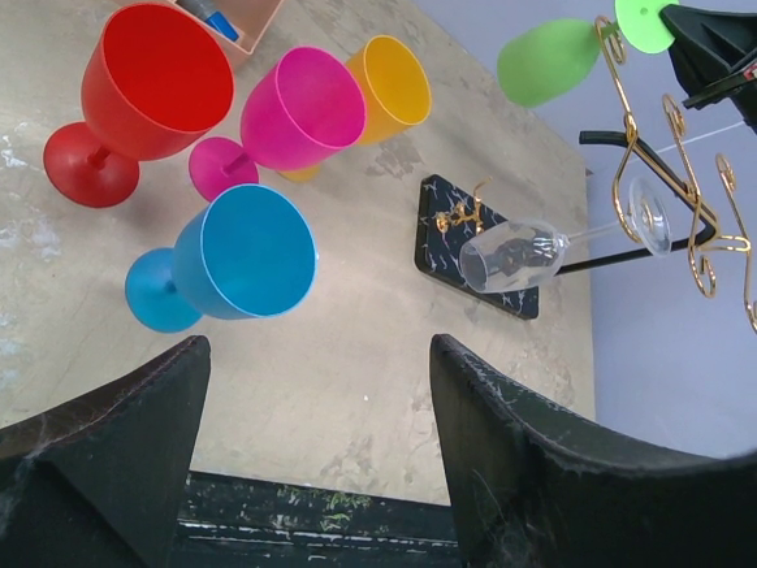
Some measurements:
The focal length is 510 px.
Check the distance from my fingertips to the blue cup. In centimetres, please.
~24.7cm
